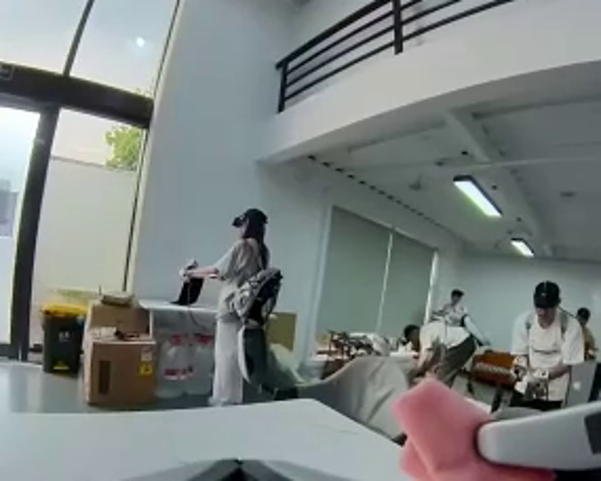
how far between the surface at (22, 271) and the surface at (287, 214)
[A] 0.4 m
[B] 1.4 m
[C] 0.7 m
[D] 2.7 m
D
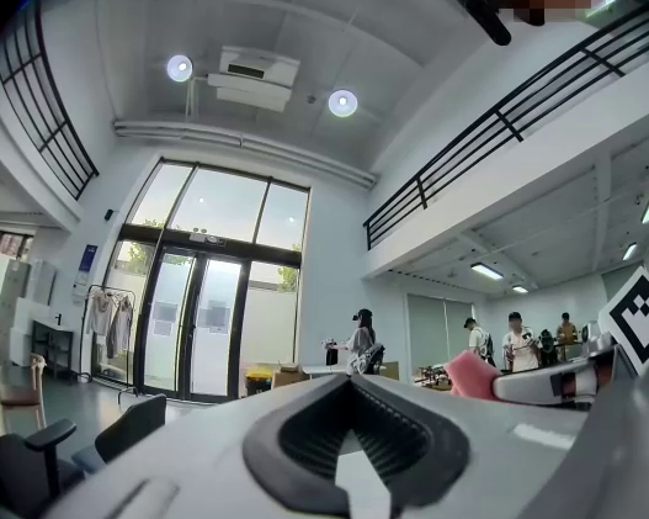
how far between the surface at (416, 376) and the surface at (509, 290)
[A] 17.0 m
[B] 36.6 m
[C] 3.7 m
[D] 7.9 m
C
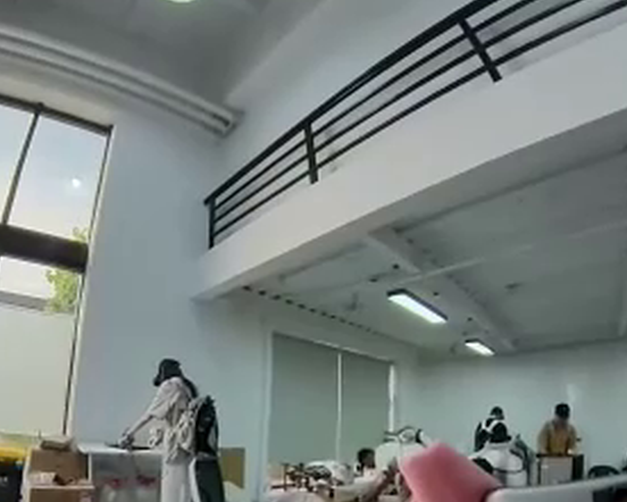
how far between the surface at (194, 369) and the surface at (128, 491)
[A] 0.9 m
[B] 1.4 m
B
